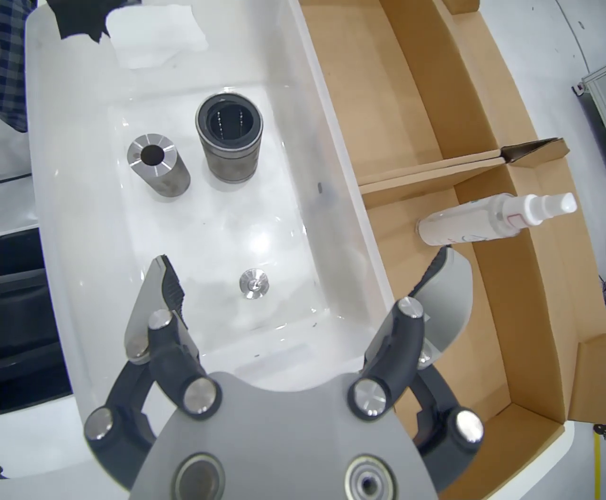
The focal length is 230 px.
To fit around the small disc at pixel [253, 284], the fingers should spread 1.2 inches.
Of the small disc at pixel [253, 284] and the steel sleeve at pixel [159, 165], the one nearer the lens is the steel sleeve.
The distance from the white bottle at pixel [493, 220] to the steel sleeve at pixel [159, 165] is 11.3 inches.
